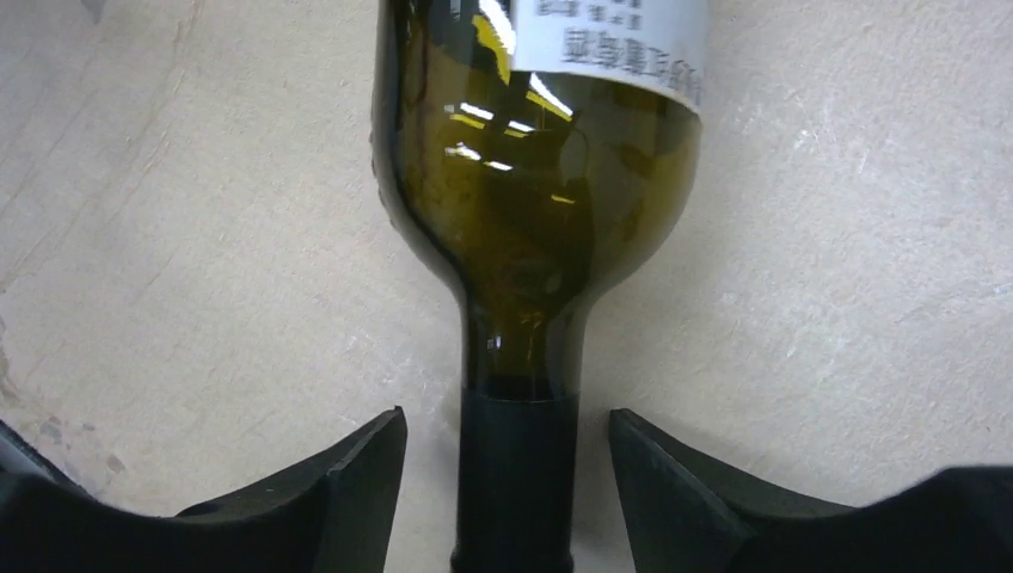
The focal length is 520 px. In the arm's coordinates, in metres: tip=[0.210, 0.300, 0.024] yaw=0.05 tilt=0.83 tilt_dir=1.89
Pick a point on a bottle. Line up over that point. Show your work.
Bottle: pixel (536, 118)
Going straight down, the gripper lands at: (507, 420)
Error right in the image ~ 0.022 m
Error up in the image ~ 0.063 m
Image right, in the arm's axes = (cos(yaw), sin(yaw)) = (cos(0.05), sin(0.05)) = (0.999, 0.050)
Image up, in the arm's axes = (-sin(yaw), cos(yaw)) = (-0.050, 0.999)
Move = error right * image right + error up * image up = 0.022 * (0.999, 0.050) + 0.063 * (-0.050, 0.999) = (0.019, 0.064) m
New position = tip + move = (0.210, 0.300) + (0.019, 0.064) = (0.229, 0.364) m
Distance to move = sqrt(0.019**2 + 0.064**2) = 0.067 m
Lined up already (within 0.02 m)? 0.067 >= 0.02, so no
